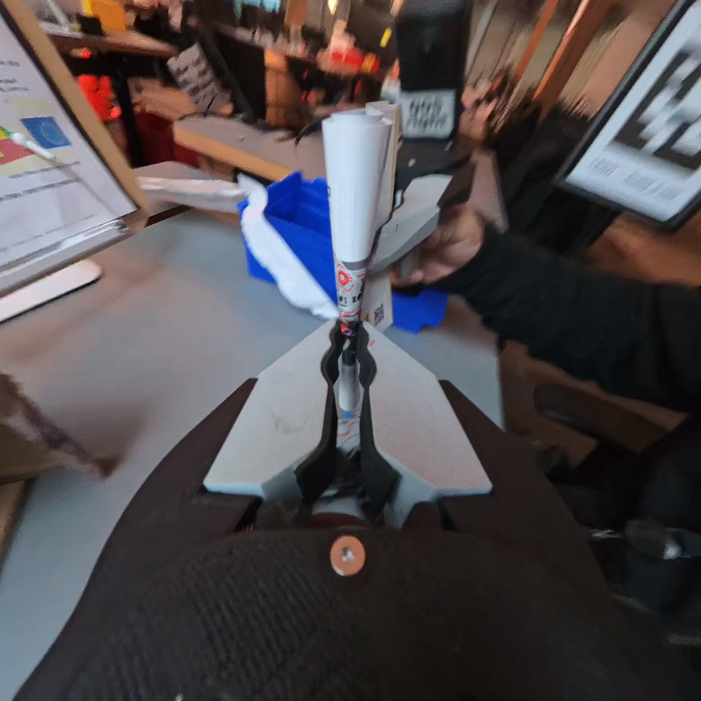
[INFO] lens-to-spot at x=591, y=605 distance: 4.8 cm
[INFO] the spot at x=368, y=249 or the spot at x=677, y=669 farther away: the spot at x=677, y=669
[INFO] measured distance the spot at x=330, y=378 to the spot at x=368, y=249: 4.8 cm
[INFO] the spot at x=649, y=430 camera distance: 46.0 cm
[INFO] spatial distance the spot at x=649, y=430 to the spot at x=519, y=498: 59.4 cm
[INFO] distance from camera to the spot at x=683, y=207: 55.1 cm
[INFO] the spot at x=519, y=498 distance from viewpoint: 6.2 cm
